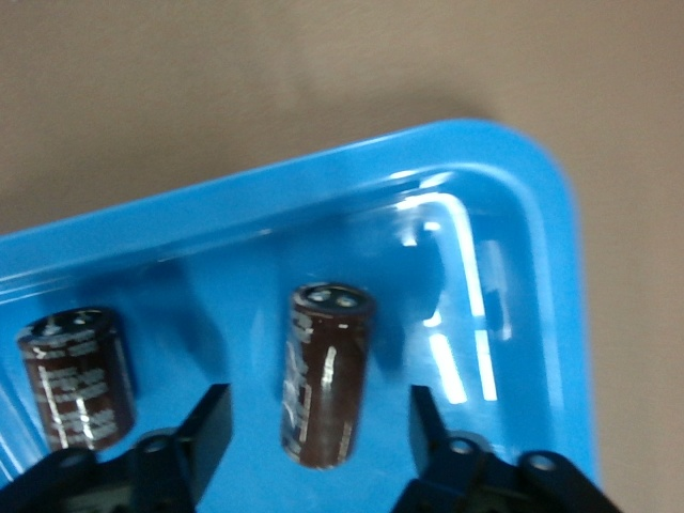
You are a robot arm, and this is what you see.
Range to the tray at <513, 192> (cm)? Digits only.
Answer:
12.1
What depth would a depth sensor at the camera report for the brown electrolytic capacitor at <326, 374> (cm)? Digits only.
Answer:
13.4
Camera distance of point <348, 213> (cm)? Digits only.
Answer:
14.8
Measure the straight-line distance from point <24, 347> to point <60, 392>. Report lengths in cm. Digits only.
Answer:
1.9
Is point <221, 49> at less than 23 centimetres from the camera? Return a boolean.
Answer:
true
